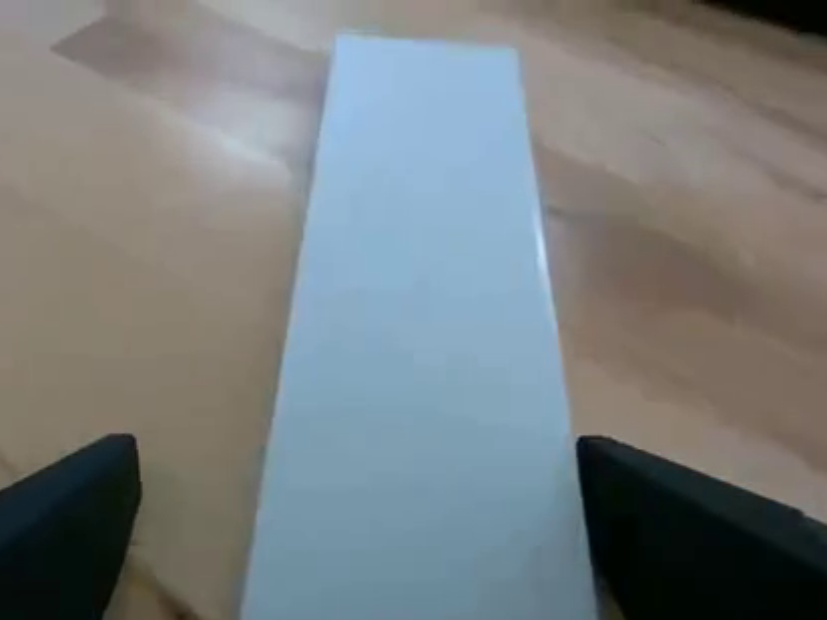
**To point directly at the strip at (422,382), which way does the arm need to shift in the wrist camera view, upward or downward?**
up

